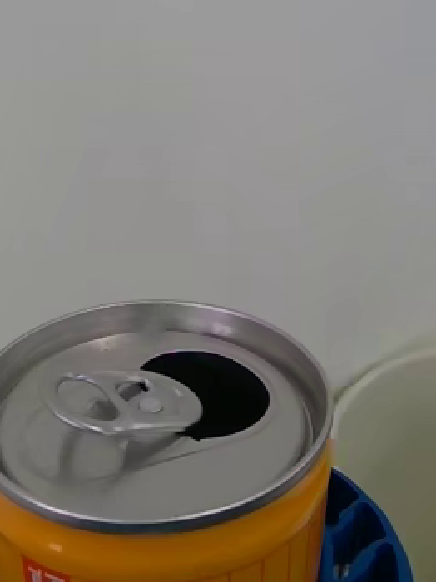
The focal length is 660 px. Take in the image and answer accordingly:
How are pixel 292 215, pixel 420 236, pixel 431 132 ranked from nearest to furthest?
1. pixel 292 215
2. pixel 431 132
3. pixel 420 236

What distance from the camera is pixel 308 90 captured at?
266mm

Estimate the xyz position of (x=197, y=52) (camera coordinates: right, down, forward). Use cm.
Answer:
(-0.8, -8.6, 23.2)

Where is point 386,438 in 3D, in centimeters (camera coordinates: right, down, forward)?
(9.8, 8.5, 39.4)

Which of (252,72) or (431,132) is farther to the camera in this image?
(431,132)

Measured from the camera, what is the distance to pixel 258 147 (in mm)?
263

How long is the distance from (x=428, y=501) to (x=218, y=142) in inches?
11.69

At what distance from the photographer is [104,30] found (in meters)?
0.215

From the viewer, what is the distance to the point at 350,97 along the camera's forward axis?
28.0cm

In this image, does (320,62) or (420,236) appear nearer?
(320,62)

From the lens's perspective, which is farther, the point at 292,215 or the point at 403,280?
the point at 403,280

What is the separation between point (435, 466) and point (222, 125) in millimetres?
280

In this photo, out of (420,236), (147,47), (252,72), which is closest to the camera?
(147,47)

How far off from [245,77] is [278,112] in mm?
23

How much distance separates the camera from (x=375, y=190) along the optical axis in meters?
0.313

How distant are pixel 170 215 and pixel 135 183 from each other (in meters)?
0.020

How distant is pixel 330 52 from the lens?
26.5 cm

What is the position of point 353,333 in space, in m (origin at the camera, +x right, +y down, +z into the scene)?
(0.071, 0.022, 0.354)

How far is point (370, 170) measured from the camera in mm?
305

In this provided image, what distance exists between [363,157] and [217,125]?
84 millimetres

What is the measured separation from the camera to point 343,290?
0.331 m

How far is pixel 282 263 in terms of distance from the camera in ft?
0.974

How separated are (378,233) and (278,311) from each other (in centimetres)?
6.6
